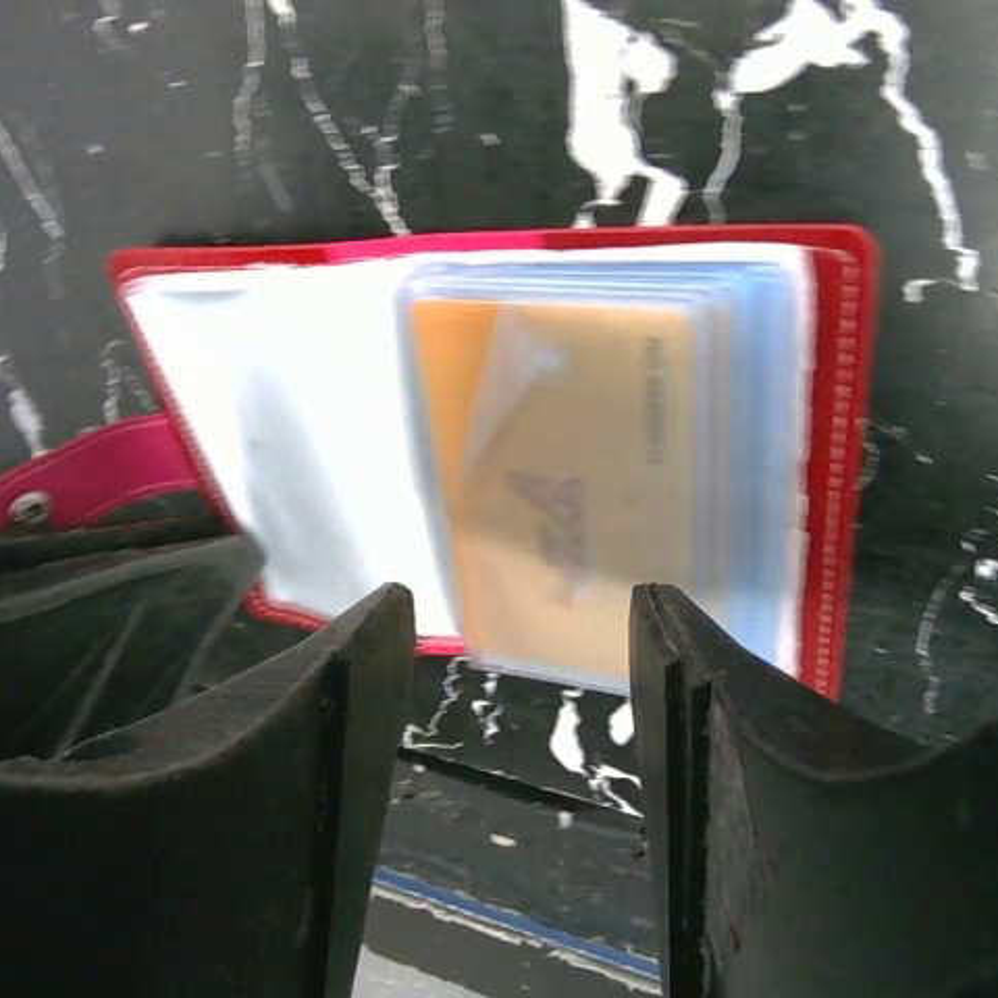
**Question:** The orange-gold card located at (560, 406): nearer than 6 centimetres to the end effector's fingertips?
**Answer:** Yes

